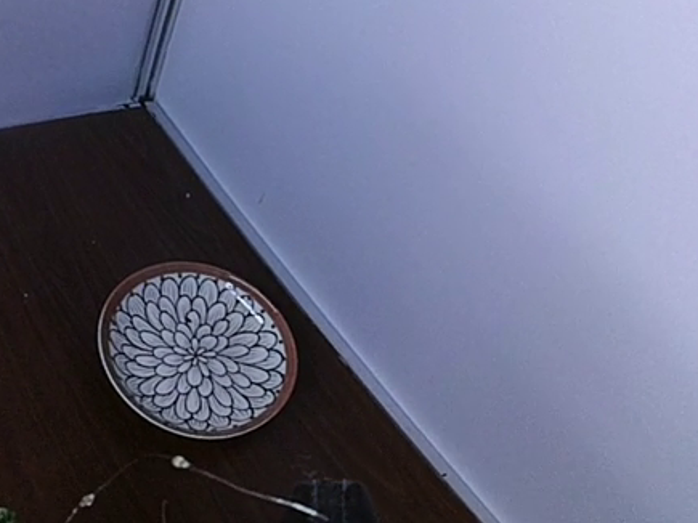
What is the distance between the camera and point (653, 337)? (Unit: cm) 42.3 centimeters
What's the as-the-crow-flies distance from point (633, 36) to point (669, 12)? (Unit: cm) 3.7 centimeters
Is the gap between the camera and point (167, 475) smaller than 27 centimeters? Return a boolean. false
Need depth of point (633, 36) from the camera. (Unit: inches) 14.3 inches
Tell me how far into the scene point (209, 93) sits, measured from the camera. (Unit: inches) 28.5 inches
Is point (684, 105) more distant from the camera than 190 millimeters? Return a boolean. true
